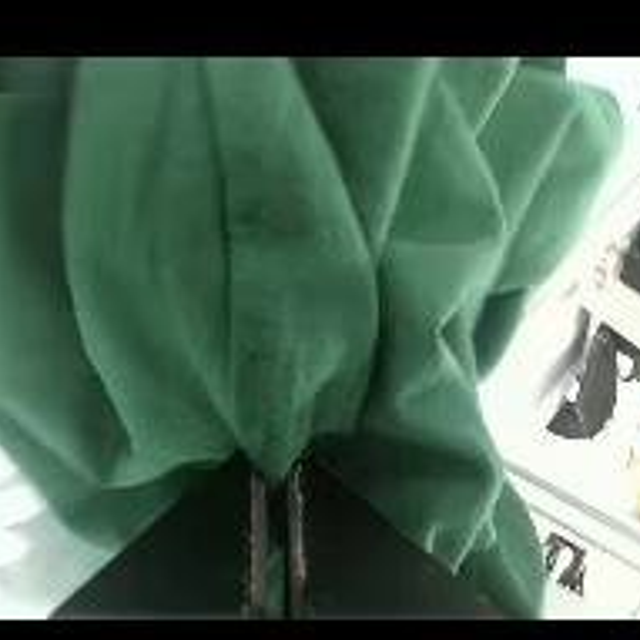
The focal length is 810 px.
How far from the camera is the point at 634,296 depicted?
58.1 centimetres

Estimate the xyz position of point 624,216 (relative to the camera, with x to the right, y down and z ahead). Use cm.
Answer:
(22.0, -7.5, 59.4)

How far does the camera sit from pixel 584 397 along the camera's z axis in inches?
26.03

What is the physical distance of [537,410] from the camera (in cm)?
63.6

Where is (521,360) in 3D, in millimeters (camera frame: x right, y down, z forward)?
(135, 27, 545)

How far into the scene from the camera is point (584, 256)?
558mm

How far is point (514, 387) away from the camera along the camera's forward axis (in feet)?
1.832

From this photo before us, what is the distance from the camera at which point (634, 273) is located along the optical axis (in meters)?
0.597

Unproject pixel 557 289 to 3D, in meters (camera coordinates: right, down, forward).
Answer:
(0.157, -0.020, 0.541)

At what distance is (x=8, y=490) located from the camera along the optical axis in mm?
225

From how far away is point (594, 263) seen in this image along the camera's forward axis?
0.577 m

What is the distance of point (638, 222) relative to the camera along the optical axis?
614 mm
